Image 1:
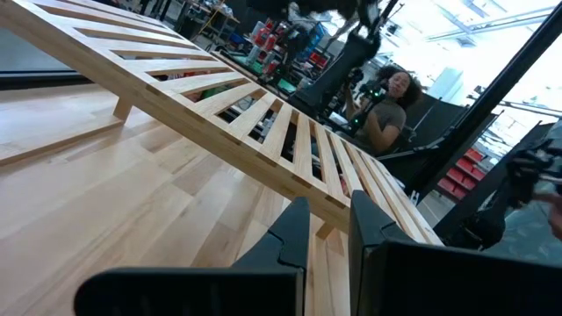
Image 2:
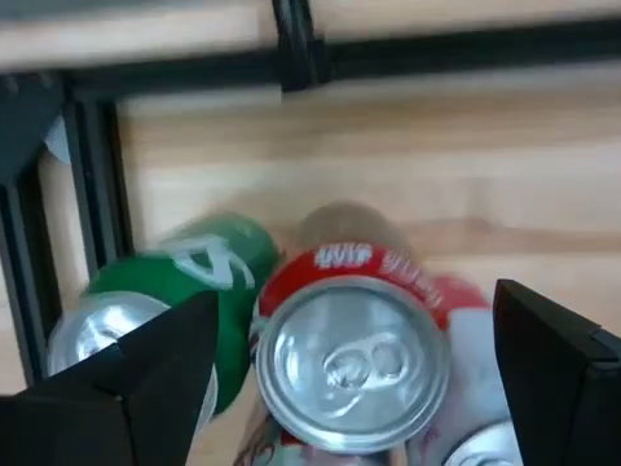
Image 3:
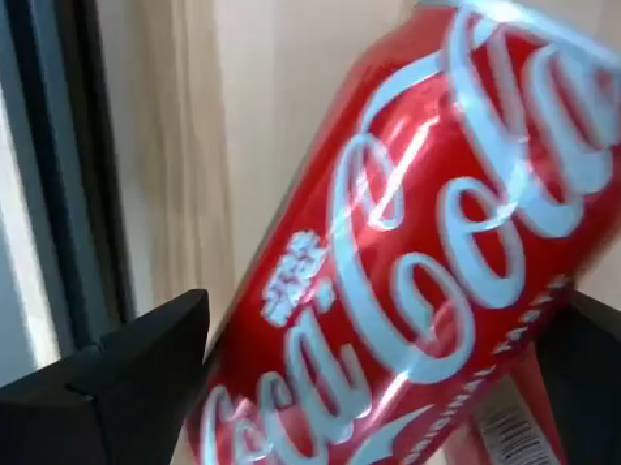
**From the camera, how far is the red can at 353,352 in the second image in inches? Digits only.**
4.5

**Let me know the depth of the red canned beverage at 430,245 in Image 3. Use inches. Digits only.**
2.7

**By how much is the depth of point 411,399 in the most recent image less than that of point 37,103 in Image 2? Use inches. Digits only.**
5.2

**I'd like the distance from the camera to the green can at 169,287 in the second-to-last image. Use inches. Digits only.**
5.1

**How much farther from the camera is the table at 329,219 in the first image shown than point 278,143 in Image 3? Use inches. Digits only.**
2.8

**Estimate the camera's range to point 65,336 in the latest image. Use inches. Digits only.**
5.7

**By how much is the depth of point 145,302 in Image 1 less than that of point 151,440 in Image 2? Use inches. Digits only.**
1.3

